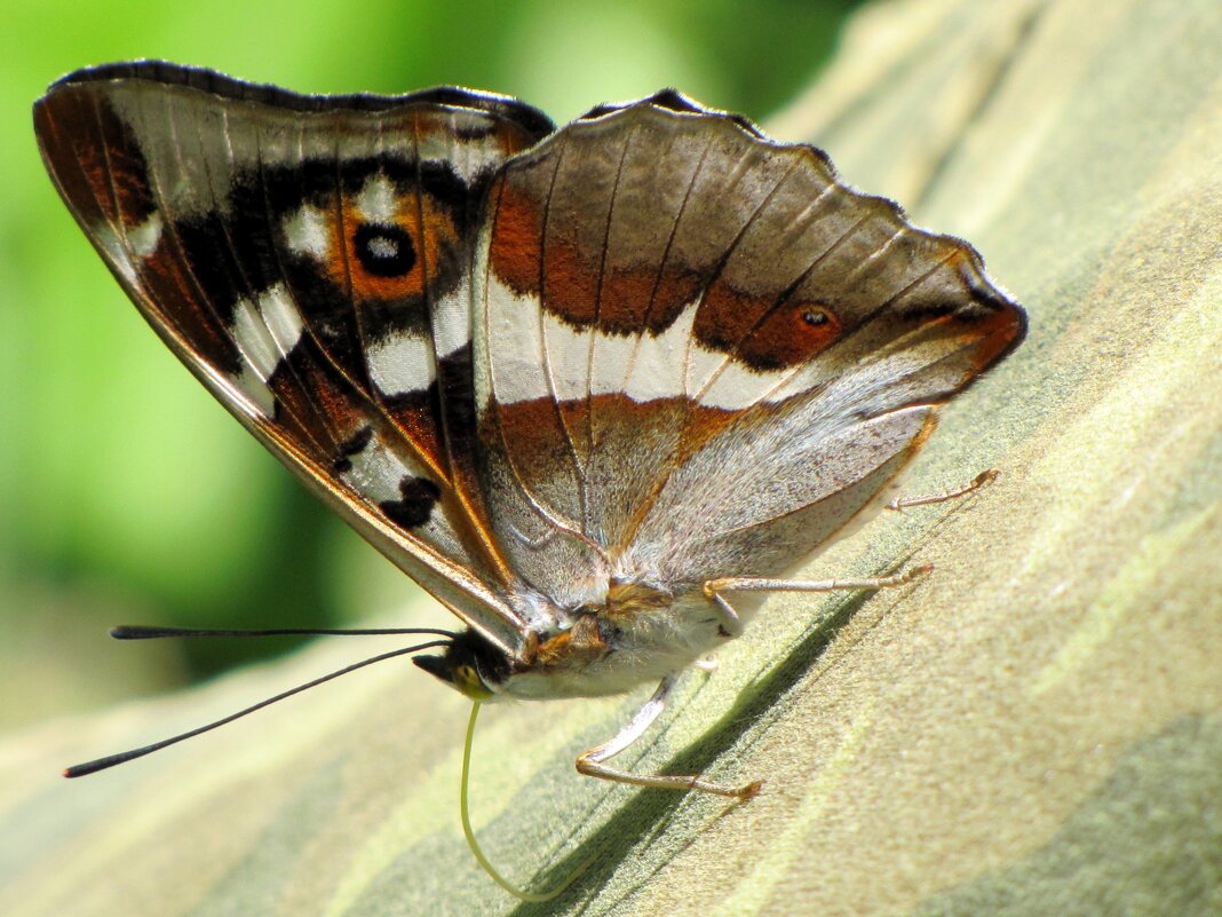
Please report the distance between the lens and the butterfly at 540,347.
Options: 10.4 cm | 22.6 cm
10.4 cm

